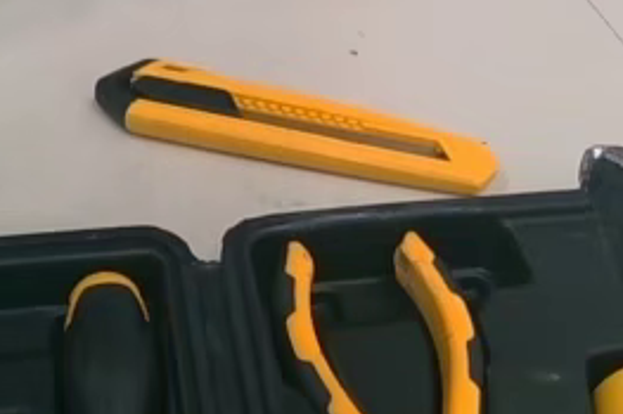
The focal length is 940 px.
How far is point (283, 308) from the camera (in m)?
0.251
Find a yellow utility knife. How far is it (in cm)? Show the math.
Pixel: (162, 100)
Edge pixels: (98, 86), (494, 172)
Apparent span = √((494 - 98)² + (172 - 86)²) = 405 px
Physical span ≈ 14.1 cm
Distance from the camera = focal length · physical span / apparent span = 940 · 14.1 / 405 = 32.7 cm
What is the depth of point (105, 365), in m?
0.233
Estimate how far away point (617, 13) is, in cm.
39.6
